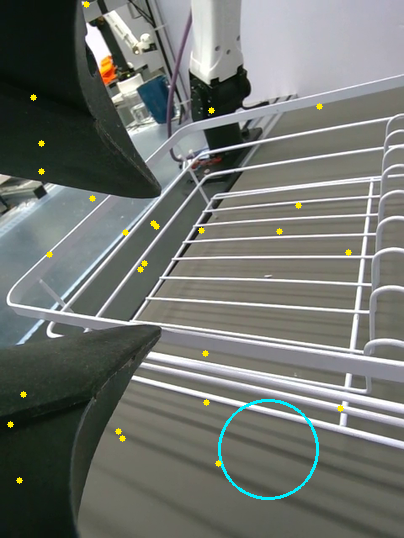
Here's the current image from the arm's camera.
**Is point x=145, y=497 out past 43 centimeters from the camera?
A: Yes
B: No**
B

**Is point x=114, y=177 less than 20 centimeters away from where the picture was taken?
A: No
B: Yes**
B

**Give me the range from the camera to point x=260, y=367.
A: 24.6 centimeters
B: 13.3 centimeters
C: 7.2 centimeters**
A

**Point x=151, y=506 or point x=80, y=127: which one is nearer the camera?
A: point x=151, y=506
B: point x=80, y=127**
B

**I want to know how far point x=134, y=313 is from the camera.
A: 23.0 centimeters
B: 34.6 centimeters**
B

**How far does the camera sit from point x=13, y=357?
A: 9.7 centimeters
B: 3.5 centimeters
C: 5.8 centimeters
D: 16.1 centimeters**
A

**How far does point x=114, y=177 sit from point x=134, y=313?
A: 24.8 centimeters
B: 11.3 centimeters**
A

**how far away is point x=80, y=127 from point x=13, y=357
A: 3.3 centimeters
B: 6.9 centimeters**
B

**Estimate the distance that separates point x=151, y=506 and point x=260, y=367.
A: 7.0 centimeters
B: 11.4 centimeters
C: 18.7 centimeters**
B

